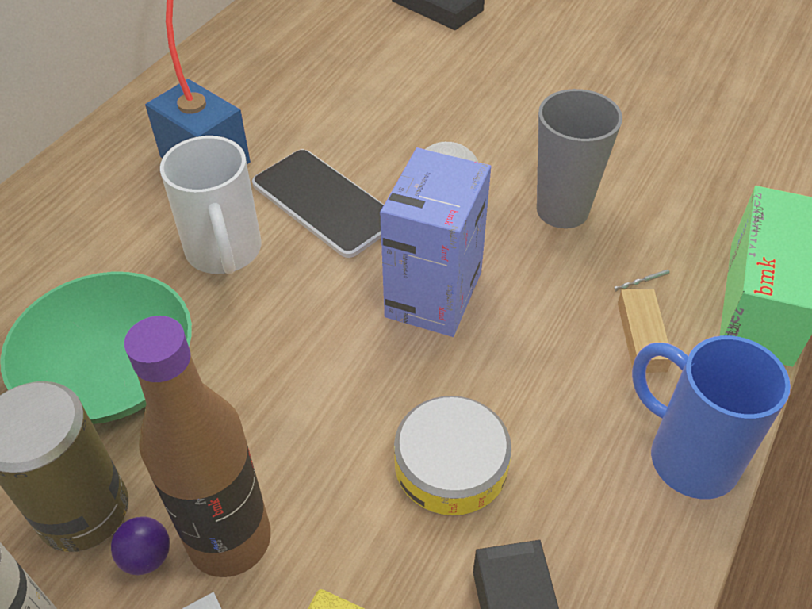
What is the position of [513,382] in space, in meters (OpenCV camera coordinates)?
(0.087, 0.063, 0.698)

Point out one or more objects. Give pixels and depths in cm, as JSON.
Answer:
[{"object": "phone", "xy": [323, 201], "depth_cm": 82.3}]

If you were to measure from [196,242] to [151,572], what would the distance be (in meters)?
0.28

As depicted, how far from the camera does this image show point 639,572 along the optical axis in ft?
1.95

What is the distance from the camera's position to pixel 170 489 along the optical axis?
0.50 meters

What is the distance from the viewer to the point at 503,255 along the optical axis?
0.79 m

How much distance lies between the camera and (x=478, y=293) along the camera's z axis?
75.9 centimetres

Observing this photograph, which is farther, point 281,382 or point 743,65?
point 743,65

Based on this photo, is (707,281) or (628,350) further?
(707,281)

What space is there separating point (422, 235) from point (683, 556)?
0.29 metres

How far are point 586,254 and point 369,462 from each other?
288 mm

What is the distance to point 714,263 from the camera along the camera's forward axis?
0.78 metres

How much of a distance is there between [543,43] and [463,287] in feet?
1.41

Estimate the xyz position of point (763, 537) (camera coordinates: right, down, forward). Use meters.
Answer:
(0.543, 0.354, 1.311)

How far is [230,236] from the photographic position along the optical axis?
74.6cm

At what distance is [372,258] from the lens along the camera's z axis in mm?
787

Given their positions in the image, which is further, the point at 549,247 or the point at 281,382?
the point at 549,247

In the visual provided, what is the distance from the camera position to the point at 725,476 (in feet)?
1.99
